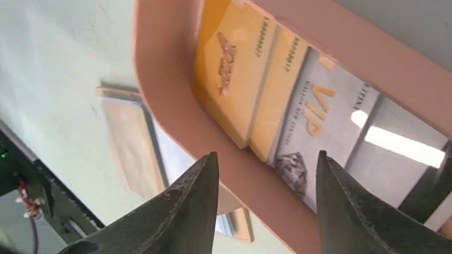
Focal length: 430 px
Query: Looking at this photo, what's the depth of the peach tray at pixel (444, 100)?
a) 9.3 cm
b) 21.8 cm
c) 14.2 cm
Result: c
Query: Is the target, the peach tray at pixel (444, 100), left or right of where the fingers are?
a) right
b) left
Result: a
